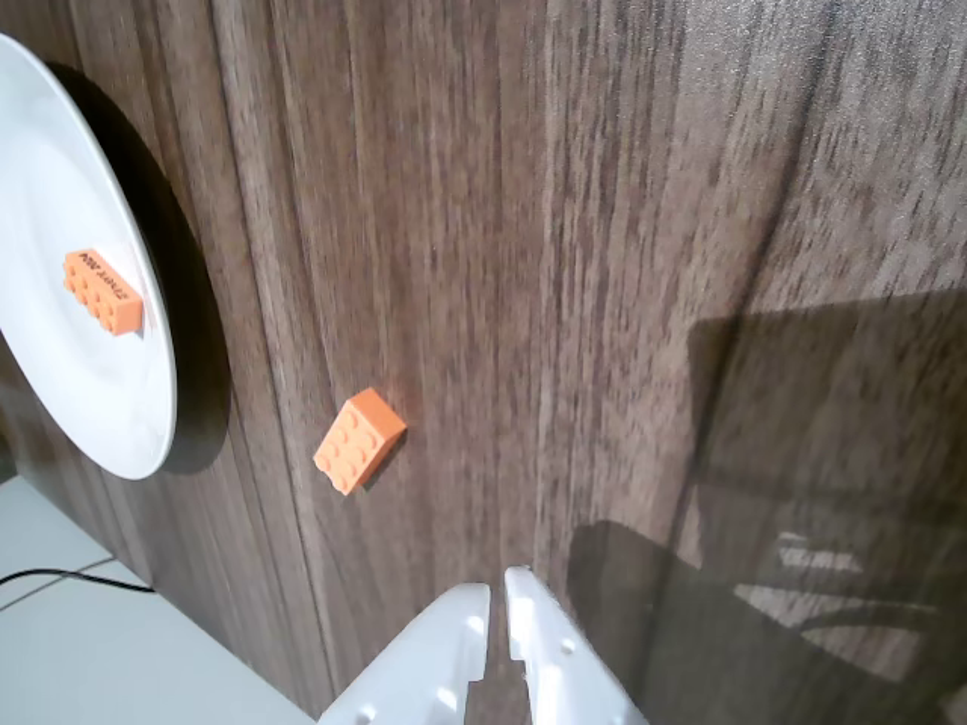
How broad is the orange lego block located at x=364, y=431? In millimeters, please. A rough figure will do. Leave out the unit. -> 19
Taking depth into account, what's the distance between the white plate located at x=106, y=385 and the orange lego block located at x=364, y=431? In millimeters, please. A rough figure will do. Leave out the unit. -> 189
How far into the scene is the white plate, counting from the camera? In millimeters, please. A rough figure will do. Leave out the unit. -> 272
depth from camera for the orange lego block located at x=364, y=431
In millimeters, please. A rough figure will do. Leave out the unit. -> 158
